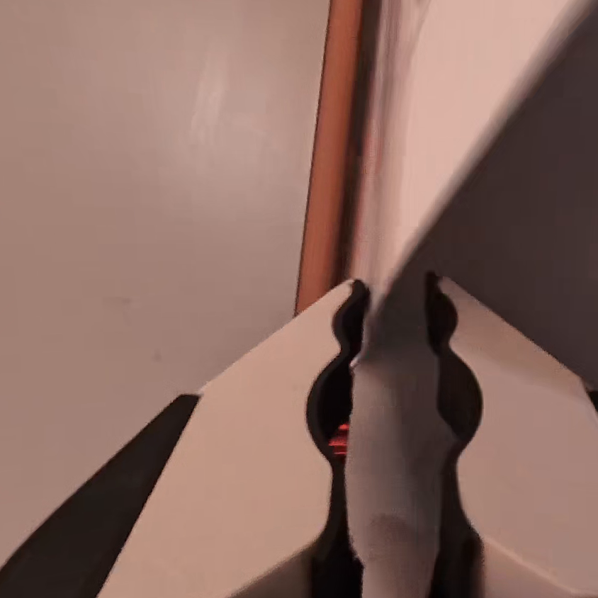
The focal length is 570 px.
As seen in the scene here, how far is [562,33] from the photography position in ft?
0.198

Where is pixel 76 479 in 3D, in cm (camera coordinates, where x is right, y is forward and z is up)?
(-6.5, 19.1, -5.7)

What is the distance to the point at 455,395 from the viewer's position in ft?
0.336

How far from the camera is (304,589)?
0.068 meters

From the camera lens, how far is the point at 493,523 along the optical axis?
0.067 m

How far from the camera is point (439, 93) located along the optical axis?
0.099 metres

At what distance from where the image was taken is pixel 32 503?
19.5 centimetres

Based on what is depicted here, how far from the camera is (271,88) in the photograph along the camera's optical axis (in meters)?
0.196

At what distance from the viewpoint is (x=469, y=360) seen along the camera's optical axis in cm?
9.7

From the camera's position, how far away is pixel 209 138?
0.660 ft
